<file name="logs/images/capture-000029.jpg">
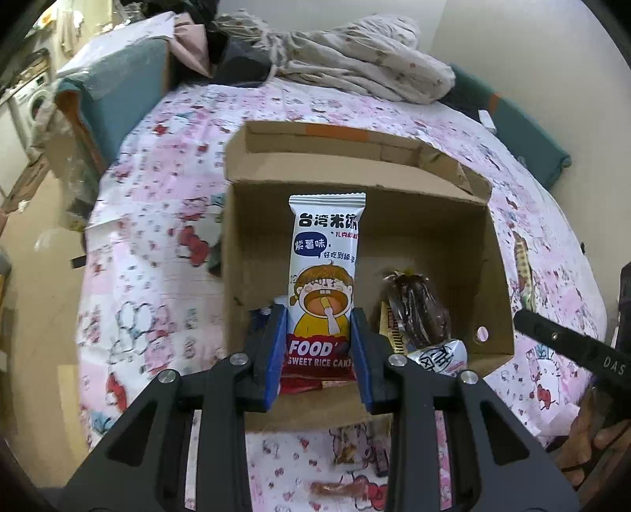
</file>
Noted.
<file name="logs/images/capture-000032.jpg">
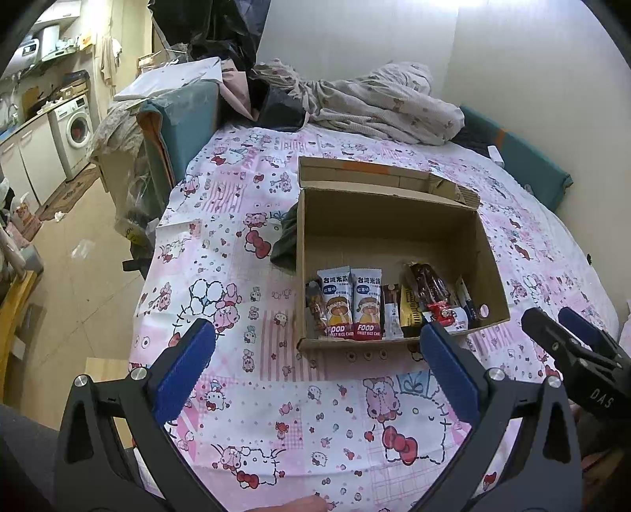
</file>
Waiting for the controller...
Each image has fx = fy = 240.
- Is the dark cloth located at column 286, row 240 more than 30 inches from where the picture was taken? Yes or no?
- no
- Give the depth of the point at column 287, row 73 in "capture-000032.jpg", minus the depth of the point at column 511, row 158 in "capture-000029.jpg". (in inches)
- 6.6 inches
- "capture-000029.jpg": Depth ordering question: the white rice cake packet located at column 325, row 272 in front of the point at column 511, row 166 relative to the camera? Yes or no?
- yes
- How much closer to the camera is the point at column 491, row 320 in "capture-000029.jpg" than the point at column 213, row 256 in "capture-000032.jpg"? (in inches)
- 6.0 inches
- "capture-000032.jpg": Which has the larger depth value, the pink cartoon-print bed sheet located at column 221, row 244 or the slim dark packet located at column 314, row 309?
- the pink cartoon-print bed sheet
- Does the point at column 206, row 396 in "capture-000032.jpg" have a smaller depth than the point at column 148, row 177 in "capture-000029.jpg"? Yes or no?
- yes
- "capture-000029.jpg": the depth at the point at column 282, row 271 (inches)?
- about 10.3 inches
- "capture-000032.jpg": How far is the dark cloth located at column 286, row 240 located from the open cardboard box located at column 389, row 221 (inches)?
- about 6.3 inches
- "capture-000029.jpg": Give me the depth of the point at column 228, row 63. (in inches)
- about 21.8 inches
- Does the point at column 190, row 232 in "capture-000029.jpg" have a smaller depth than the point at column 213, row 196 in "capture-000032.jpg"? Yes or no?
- yes
